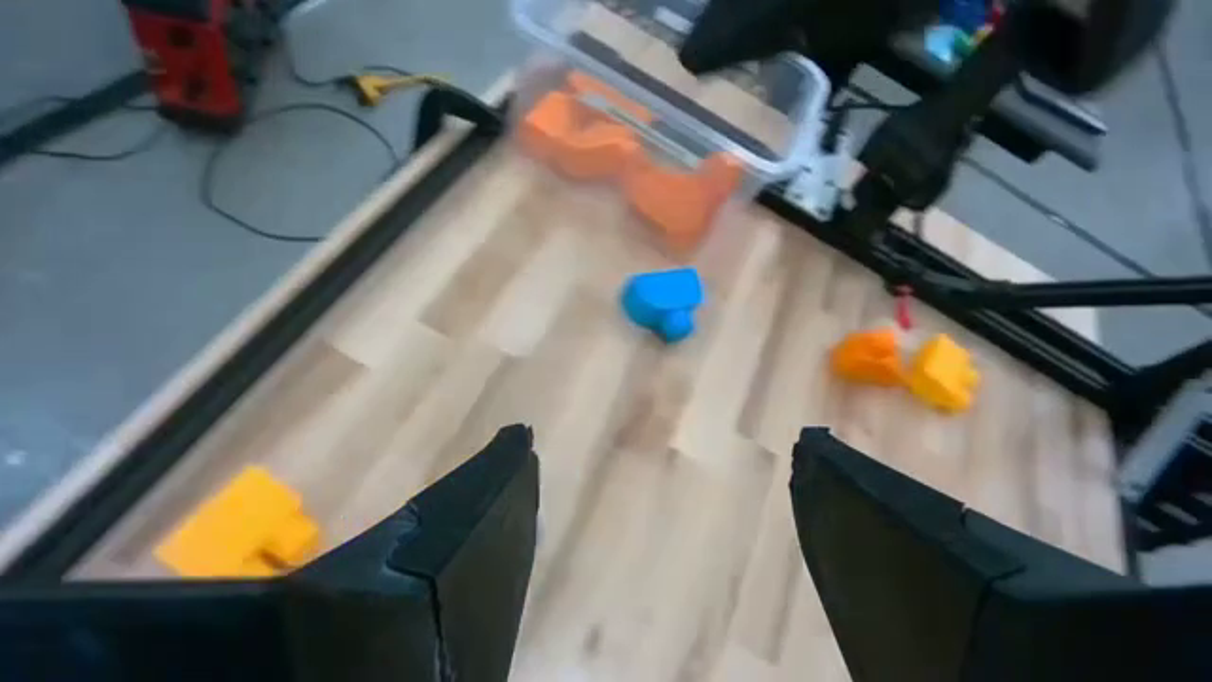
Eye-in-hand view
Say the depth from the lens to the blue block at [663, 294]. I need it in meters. Along the camera's viewing axis, the blue block at [663, 294] is 0.520 m out.
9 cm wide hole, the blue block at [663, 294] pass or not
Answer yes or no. yes
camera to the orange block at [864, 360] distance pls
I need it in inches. The orange block at [864, 360] has a depth from the camera of 22.0 in.
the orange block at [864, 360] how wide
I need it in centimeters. The width across the orange block at [864, 360] works out to 5.8 cm.
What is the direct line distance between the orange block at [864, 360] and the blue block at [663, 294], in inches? The 3D distance between the orange block at [864, 360] and the blue block at [663, 294] comes to 7.9 in.
